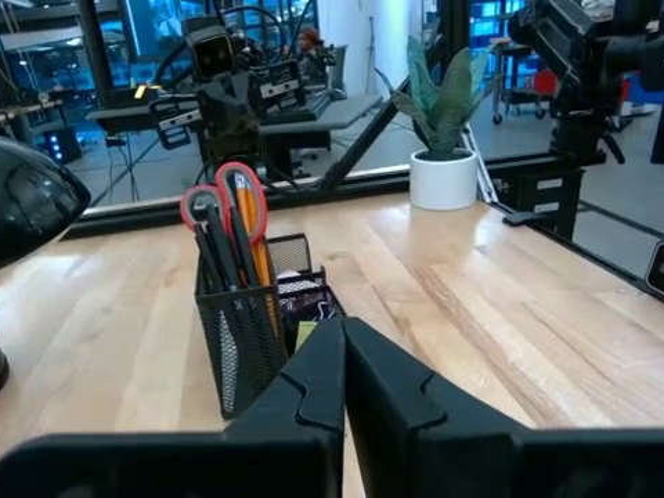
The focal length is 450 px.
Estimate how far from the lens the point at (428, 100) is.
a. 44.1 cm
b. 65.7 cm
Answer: b.
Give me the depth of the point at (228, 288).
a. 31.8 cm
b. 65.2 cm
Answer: a.
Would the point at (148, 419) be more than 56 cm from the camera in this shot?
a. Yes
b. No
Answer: b.
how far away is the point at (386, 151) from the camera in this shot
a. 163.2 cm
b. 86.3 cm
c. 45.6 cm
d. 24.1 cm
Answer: b.
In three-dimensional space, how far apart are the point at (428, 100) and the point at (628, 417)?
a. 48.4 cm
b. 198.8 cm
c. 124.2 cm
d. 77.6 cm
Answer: a.
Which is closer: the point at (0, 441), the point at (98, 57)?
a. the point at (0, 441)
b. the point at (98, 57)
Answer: a.
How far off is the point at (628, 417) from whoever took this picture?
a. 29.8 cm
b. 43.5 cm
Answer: a.
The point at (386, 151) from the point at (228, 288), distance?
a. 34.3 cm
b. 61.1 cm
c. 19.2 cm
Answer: b.
